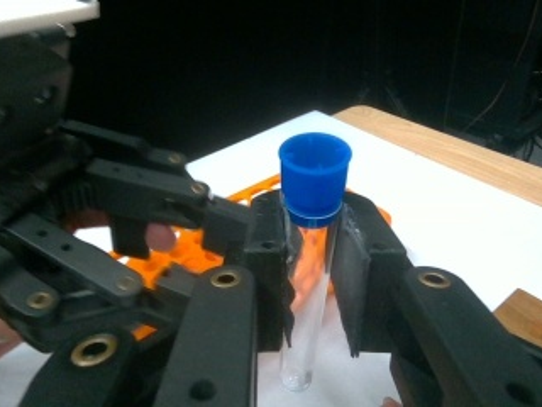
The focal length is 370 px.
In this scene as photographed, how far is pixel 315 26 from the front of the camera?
1379 mm

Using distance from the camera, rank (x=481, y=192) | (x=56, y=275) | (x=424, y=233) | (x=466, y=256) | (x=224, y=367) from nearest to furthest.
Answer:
1. (x=224, y=367)
2. (x=56, y=275)
3. (x=466, y=256)
4. (x=424, y=233)
5. (x=481, y=192)

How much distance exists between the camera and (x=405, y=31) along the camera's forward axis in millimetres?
1357

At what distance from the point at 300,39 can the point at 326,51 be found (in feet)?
0.45

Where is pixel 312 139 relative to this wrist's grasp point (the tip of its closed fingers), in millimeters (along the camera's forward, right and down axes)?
(-37, -1, -19)

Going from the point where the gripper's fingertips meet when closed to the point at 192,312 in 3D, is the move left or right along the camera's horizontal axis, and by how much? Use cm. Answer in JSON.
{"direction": "left", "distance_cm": 2.2}

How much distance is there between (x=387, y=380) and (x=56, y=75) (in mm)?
249

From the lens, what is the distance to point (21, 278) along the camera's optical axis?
0.11 metres

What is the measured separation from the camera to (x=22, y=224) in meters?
0.12

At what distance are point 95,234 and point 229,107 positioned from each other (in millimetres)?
1007

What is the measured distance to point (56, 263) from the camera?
4.42 inches

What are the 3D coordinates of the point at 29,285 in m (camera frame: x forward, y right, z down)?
(0.107, -0.070, 0.024)

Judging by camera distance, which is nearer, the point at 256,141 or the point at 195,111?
the point at 256,141

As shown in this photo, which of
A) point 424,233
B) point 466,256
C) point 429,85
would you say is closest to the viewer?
point 466,256

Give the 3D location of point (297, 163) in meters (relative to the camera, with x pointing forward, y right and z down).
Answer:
(0.076, 0.005, -0.008)

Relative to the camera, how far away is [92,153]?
0.539 ft

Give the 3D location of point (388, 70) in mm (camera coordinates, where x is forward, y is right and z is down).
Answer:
(1471, 473, -534)

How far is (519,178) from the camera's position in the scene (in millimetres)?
416

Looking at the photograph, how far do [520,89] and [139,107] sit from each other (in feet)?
4.34

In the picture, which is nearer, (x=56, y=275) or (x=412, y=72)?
(x=56, y=275)

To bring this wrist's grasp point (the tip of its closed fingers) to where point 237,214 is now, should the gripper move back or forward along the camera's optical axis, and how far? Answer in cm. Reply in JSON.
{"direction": "forward", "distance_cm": 3.1}

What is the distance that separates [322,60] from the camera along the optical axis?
1465mm

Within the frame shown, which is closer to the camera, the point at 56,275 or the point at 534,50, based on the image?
the point at 56,275

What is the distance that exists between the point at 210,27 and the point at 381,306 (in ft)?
4.08

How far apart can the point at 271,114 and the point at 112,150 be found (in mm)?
1331

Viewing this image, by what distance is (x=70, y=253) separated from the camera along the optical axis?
4.41 inches

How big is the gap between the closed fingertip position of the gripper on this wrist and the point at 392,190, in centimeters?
31.4
